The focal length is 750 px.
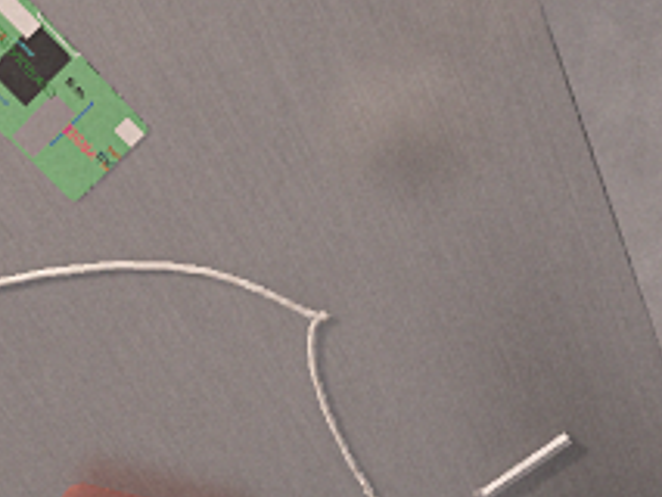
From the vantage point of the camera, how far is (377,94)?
1.211 ft

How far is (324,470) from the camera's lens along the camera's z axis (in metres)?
0.424

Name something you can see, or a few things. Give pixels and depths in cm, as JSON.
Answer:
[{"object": "hex key", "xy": [514, 476], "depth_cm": 40.8}, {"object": "card", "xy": [35, 88], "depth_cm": 38.2}]

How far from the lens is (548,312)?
38.8 centimetres

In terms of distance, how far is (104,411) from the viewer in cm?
42.5

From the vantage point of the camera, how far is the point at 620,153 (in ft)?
4.196

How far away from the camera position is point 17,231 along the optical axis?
0.402 meters

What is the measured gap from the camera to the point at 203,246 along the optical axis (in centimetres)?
39.6
